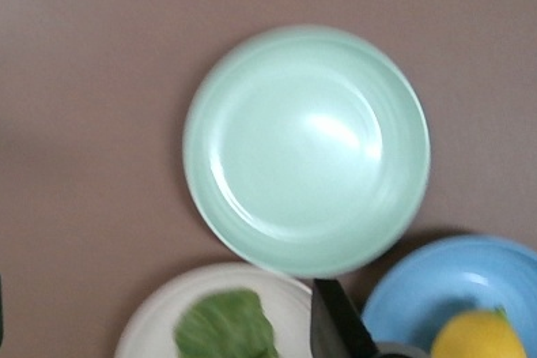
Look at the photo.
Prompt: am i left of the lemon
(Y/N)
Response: Y.

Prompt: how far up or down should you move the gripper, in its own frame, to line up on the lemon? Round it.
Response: 15 cm down.

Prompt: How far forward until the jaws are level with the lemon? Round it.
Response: 23 cm.

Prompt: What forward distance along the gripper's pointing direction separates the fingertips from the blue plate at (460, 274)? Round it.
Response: 27 cm.

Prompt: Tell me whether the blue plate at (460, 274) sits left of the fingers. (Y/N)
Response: N.

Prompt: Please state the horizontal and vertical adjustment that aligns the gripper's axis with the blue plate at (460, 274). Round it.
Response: 24 cm right, 11 cm down.

